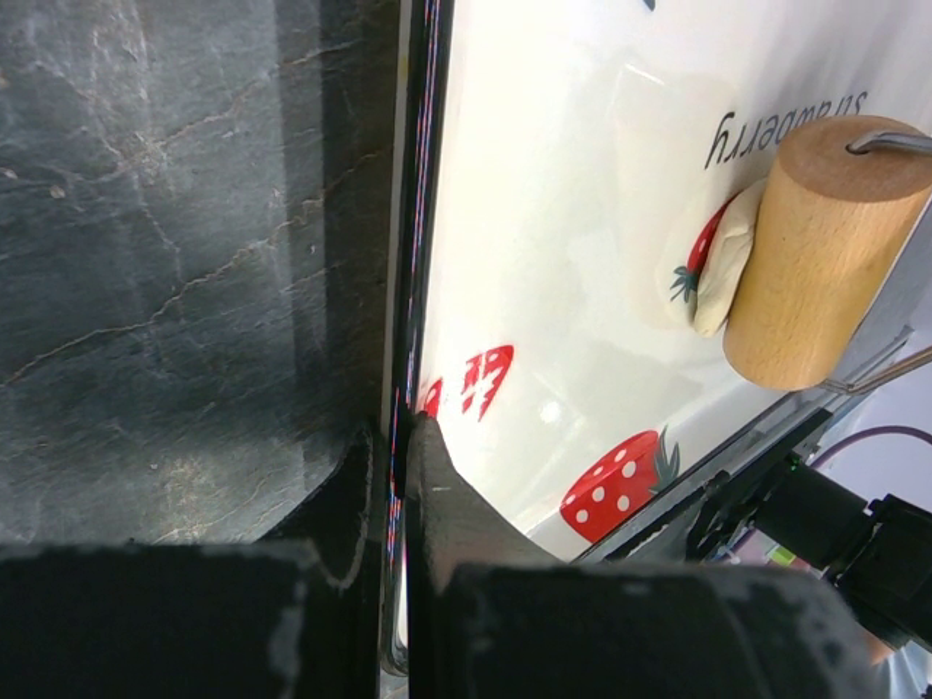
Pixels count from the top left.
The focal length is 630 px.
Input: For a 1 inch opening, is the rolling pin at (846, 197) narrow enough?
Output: no
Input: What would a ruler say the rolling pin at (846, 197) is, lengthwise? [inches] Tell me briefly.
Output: I'd say 3.7 inches.
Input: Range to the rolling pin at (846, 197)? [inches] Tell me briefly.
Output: Around 6.8 inches.
